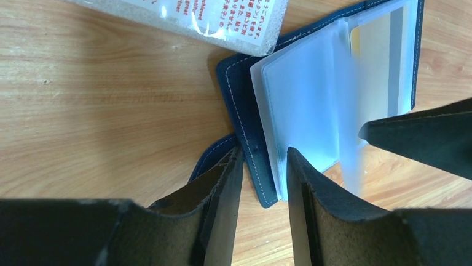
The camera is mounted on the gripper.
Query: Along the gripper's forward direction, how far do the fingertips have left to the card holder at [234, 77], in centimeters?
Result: 1.8 cm ahead.
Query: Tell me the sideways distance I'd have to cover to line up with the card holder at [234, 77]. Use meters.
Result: 0.014 m left or so.
